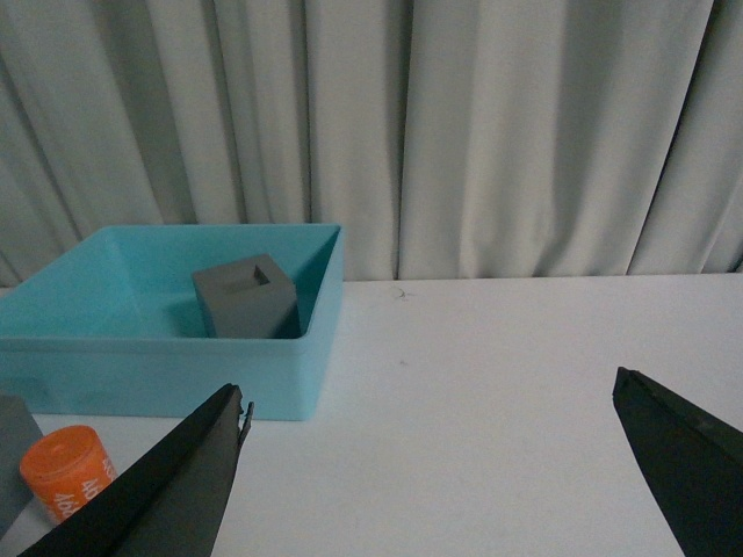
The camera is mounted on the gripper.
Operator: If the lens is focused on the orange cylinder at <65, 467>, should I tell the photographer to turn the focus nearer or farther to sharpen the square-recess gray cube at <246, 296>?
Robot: farther
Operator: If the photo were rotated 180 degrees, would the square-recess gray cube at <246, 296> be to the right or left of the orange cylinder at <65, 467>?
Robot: left
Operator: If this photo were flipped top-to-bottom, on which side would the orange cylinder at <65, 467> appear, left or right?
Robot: left
